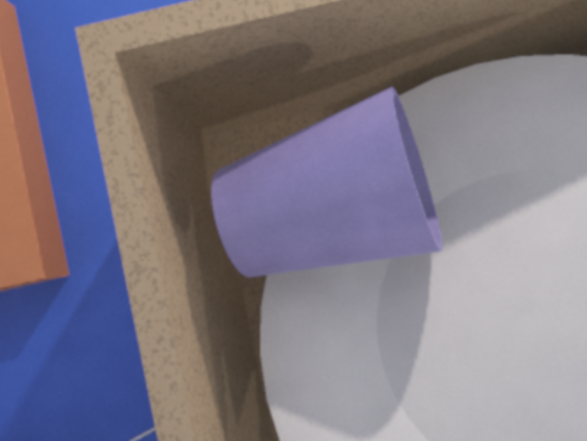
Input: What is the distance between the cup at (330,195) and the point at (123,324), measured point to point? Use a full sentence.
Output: The real-world distance between the cup at (330,195) and the point at (123,324) is approximately 0.265 metres.
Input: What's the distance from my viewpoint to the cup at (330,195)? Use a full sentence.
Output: The camera is separated from the cup at (330,195) by 0.271 metres.
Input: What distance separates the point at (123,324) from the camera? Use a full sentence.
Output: The point at (123,324) lies at roughly 0.490 metres from the camera.
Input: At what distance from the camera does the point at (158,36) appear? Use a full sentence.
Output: Relative to the camera, the point at (158,36) sits at a depth of 0.270 metres.
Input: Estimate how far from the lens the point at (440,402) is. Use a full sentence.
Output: From where the picture was taken, the point at (440,402) is about 0.301 metres away.
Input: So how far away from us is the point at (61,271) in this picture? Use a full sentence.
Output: The point at (61,271) sits 0.478 metres from the camera.
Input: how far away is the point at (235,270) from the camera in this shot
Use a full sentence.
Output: Looking through the camera, the point at (235,270) is about 0.474 metres away.
